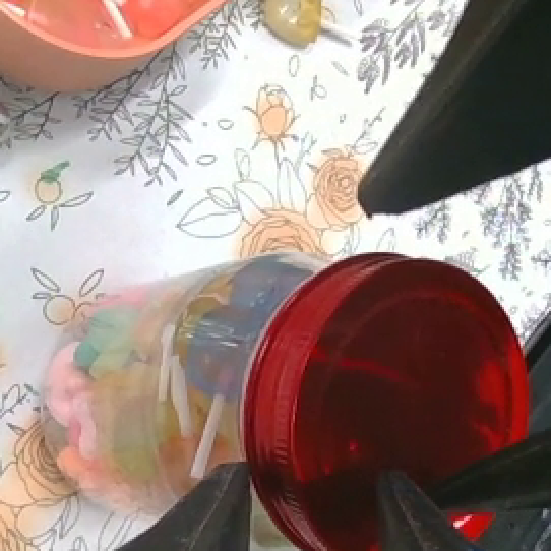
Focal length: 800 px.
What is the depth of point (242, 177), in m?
0.284
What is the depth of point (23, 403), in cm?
23.9
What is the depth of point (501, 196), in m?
0.363
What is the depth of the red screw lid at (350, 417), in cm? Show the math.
Real span ≈ 6.3 cm
Edges: (261, 501), (487, 291)
Span in pixels = sqrt((487 - 261)^2 + (501 - 291)^2) = 309 px
Distance = focal length * real span / span in pixels = 800 * 6.3 / 309 = 16.3 cm
